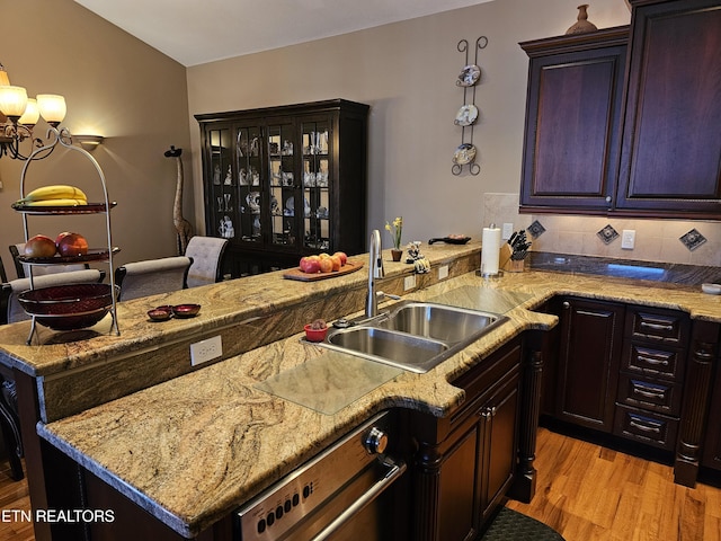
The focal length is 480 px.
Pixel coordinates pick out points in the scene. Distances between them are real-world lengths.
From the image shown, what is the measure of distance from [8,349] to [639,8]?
3.11 meters

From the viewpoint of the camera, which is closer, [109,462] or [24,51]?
[109,462]

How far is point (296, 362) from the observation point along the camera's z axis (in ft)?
5.32

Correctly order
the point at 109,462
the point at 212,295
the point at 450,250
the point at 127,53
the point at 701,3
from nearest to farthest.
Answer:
the point at 109,462, the point at 212,295, the point at 701,3, the point at 450,250, the point at 127,53

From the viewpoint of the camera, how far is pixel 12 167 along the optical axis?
13.5ft

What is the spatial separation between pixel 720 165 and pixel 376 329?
1962 mm

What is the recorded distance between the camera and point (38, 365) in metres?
1.15

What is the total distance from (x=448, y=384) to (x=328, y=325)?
69cm

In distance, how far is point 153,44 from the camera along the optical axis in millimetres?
5012

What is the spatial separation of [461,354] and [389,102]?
2.83 meters

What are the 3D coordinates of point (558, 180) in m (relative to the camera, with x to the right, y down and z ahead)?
(1.20, -0.54, 2.90)

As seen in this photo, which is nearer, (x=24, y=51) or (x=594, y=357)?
(x=594, y=357)

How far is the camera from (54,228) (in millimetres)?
4477

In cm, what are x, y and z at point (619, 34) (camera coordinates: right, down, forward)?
(140, -128, 258)

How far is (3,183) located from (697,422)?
526cm

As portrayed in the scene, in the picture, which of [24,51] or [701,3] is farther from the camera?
[24,51]

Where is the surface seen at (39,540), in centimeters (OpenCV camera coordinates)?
(-92, 77, 137)

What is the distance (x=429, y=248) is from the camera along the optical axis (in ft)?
10.9

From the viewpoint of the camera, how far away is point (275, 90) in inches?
183

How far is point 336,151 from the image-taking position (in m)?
3.86

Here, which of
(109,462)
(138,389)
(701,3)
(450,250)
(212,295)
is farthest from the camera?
(450,250)

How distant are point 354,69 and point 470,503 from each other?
352cm

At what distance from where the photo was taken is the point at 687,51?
94.9 inches
